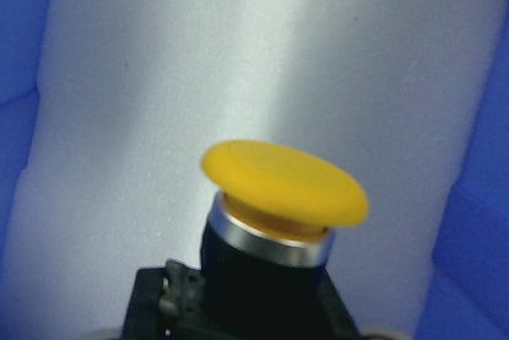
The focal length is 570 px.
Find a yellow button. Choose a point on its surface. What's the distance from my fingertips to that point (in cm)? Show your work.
Where the fingertips would meet: at (230, 302), depth ≈ 16.0 cm
Yellow button: at (282, 192), depth ≈ 13.0 cm
Forward = object depth - fingertip depth = 13.0 - 16.0 = -3.0 cm
Right of the fingertips ≈ 0.9 cm
Down from the fingertips ≈ -3.6 cm
Total distance = sqrt(forward^2 + right^2 + down^2) = sqrt((-3.0)^2 + 0.9^2 + (-3.6)^2) = 4.8 cm
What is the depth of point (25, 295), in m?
0.243
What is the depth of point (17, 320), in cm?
24.4
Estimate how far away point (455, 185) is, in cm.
22.6
